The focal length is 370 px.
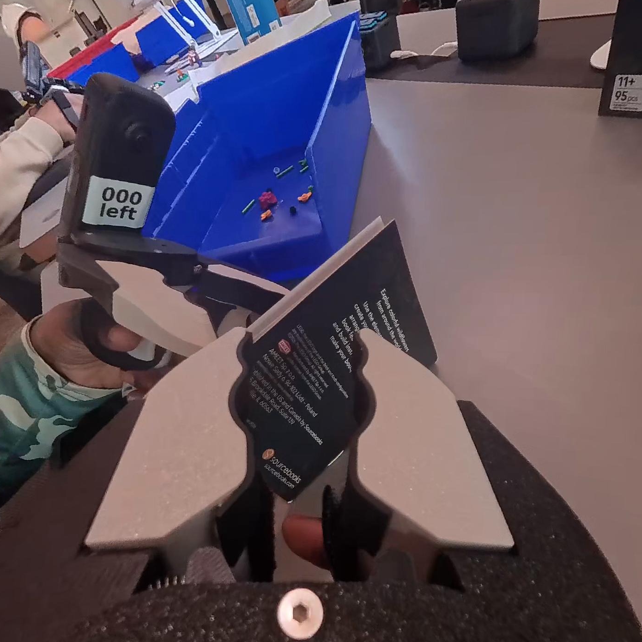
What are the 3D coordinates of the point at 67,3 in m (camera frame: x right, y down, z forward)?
(-3.338, -4.086, 5.176)

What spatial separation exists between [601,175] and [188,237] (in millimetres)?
373

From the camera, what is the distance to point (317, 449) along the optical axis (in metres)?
0.19

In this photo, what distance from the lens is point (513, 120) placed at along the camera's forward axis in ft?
1.21

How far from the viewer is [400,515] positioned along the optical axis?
6.4 centimetres

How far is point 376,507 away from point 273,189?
0.44m

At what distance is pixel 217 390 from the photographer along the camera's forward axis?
9.4cm

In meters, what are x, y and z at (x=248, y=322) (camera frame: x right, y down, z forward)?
(-0.046, 0.003, 0.231)

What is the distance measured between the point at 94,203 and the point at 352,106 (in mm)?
259

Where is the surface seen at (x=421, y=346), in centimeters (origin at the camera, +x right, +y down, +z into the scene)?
(5.4, 1.6, 20.5)

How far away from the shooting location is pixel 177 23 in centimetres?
115.8

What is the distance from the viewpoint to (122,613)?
0.147ft

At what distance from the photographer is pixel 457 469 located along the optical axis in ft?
0.24

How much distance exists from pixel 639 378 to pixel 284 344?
0.561ft

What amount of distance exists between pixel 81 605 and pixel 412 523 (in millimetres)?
53

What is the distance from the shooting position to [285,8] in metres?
3.39

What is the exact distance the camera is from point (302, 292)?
0.15 meters
